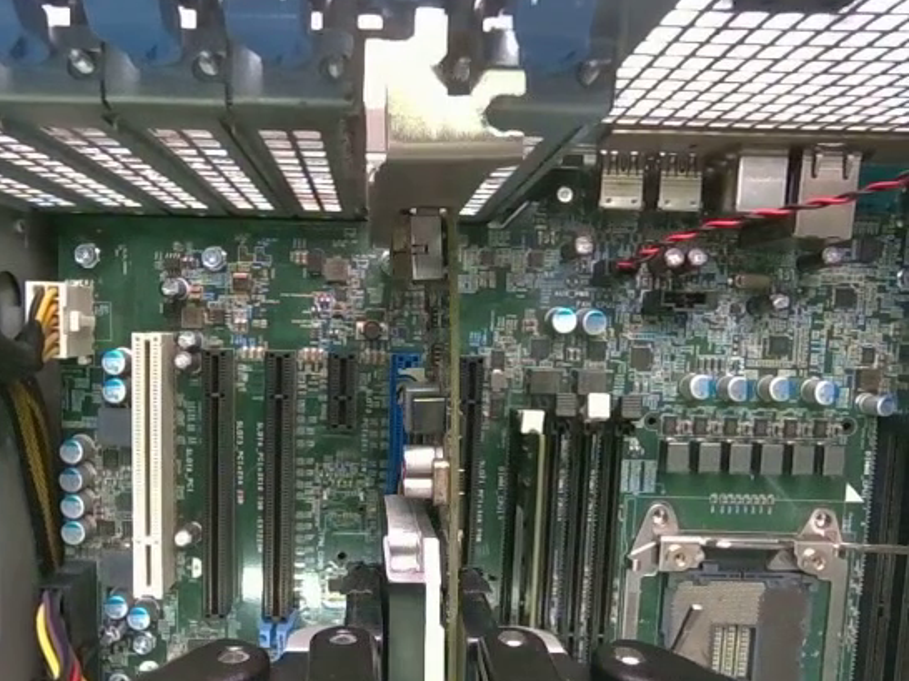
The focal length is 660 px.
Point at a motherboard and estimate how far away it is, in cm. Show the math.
Pixel: (663, 422)
Opposite edges: (64, 407), (875, 457)
Apparent span = sqrt((875 - 64)^2 + (457 - 407)^2) = 813 px
Actual span ≈ 27.6 cm
Depth = focal length * actual span / apparent span = 660 * 27.6 / 813 = 22.4 cm
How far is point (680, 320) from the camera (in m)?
0.217
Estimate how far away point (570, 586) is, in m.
0.221
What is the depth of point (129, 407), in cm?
21.6
